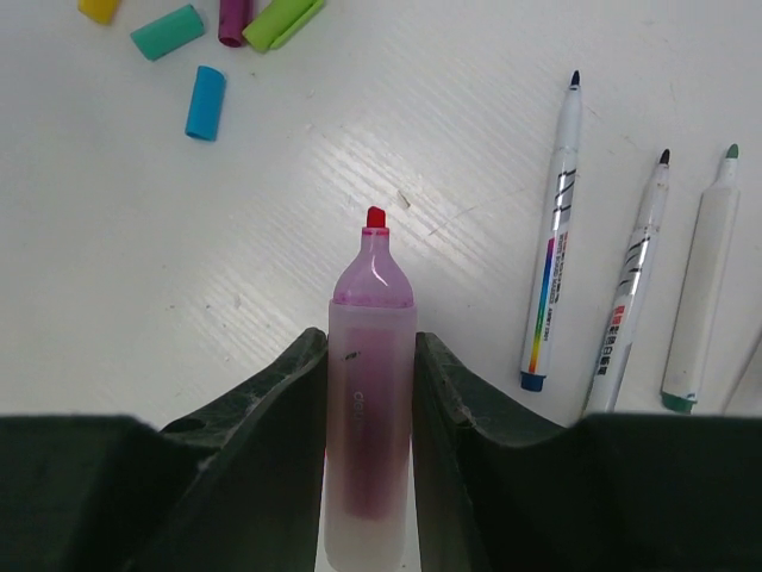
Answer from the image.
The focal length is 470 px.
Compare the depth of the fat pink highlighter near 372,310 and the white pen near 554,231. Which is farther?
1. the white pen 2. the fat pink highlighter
1.
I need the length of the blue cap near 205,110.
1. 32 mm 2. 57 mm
1.
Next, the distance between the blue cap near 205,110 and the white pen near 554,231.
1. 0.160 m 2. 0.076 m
1.
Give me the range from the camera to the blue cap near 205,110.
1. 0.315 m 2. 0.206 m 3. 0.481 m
2.
